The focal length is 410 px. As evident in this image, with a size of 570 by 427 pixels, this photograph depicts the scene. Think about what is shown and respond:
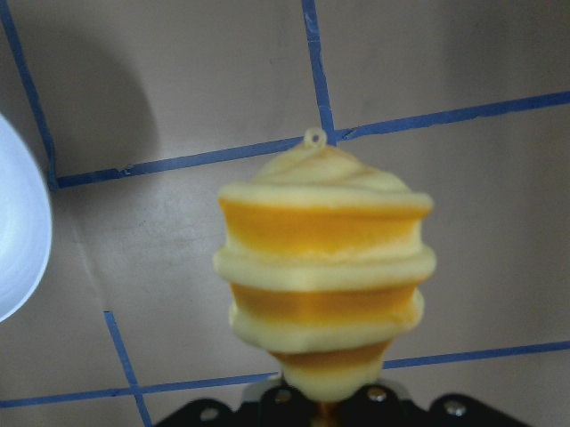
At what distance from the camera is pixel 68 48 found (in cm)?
33.8

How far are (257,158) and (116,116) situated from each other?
12.6cm

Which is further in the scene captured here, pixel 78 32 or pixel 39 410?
pixel 39 410

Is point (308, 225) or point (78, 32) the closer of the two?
point (308, 225)

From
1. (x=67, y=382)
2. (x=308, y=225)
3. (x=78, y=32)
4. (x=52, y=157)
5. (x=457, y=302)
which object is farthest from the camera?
(x=67, y=382)

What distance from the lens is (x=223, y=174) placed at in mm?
368

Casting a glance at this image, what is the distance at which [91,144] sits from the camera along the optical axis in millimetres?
365

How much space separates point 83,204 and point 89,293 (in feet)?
0.312

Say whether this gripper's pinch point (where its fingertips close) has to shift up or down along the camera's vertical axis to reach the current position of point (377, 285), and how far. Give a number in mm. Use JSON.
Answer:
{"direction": "up", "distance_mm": 40}

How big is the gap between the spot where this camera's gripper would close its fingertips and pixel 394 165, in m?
0.235

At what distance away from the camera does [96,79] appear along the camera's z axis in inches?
13.62

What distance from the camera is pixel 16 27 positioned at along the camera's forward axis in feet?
1.098

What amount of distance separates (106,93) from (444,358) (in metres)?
0.406

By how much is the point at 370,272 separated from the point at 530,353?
0.404 meters

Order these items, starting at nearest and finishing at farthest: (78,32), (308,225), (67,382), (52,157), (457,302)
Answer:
(308,225) < (78,32) < (52,157) < (457,302) < (67,382)

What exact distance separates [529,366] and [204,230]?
353 millimetres

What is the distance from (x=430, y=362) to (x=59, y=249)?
387mm

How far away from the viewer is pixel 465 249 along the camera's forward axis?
38.0cm

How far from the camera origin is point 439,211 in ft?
1.208

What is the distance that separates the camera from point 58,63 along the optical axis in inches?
13.50

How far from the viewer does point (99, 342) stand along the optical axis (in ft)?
1.434

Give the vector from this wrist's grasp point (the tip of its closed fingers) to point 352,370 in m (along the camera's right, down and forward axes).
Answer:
(0.006, -0.015, -0.048)

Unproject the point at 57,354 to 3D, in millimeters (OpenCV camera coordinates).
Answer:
(-247, 152, 445)

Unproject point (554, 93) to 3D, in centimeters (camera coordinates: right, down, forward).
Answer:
(21.5, -9.6, 33.1)

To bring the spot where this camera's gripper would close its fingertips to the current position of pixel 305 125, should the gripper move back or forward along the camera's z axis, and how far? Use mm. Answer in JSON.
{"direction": "forward", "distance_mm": 190}

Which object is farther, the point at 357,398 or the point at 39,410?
the point at 39,410

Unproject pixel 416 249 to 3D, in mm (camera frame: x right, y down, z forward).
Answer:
(72, 20, 230)
